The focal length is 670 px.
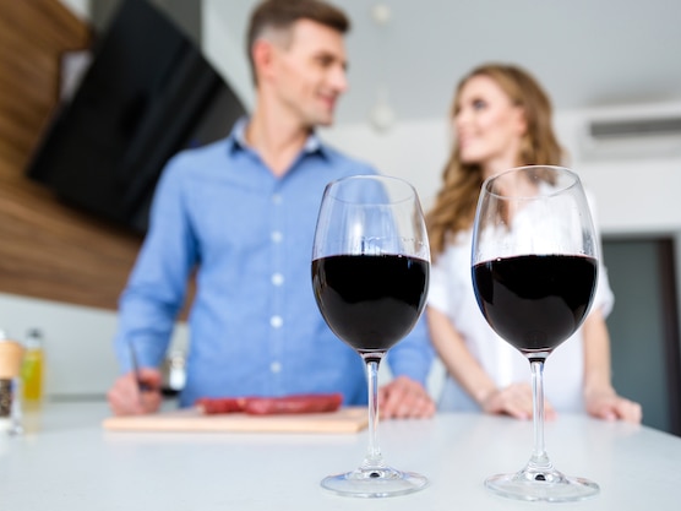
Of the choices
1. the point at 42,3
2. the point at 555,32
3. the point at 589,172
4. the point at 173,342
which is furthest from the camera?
the point at 589,172

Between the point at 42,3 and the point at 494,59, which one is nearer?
the point at 42,3

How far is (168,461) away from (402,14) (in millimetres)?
3349

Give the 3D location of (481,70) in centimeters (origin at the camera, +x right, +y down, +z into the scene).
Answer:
(39, -50, 184)

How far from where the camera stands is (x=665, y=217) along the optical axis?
16.3ft

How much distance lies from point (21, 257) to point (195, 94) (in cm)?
93

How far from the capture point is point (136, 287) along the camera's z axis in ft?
4.97

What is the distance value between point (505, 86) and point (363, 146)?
361cm

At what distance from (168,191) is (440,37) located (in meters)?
2.67

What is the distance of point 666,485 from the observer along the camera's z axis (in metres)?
0.50

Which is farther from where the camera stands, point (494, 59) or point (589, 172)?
point (589, 172)

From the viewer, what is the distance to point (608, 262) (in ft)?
17.8

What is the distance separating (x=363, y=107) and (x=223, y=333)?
3673 millimetres

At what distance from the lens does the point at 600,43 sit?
3.93 m

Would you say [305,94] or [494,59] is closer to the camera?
[305,94]

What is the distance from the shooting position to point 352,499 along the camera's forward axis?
455 millimetres

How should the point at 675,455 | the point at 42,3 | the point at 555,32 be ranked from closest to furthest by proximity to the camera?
1. the point at 675,455
2. the point at 42,3
3. the point at 555,32

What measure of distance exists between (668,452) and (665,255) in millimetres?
5175

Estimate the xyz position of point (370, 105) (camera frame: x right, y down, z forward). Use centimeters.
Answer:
(22, -111, 497)

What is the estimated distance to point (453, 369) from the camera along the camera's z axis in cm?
146

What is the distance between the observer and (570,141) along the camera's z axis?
16.6 feet

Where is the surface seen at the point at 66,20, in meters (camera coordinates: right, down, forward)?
(-0.88, -0.76, 2.14)

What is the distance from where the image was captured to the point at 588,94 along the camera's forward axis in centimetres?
478
